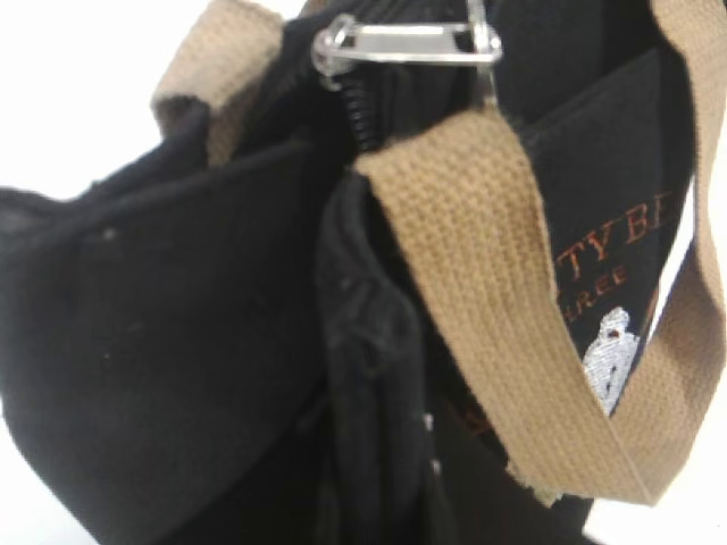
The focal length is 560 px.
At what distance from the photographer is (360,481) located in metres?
0.077

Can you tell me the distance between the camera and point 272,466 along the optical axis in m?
0.079

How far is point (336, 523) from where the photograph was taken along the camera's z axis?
0.065 m

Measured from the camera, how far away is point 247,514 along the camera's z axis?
0.217 feet

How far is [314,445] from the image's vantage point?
3.29 inches

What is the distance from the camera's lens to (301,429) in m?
0.089

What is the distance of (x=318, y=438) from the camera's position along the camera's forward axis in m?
0.086

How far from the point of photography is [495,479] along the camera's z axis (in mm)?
77
